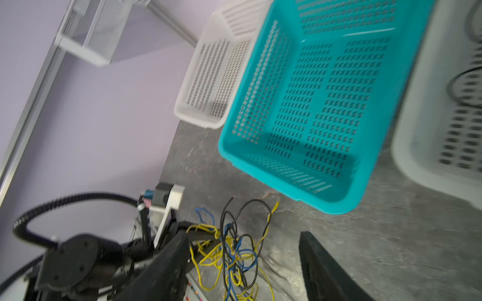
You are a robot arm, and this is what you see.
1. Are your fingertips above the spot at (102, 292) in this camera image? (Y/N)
Y
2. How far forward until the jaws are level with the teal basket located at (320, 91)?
30.0 centimeters
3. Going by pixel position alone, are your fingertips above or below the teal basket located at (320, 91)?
below
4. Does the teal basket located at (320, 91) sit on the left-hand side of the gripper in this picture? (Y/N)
N
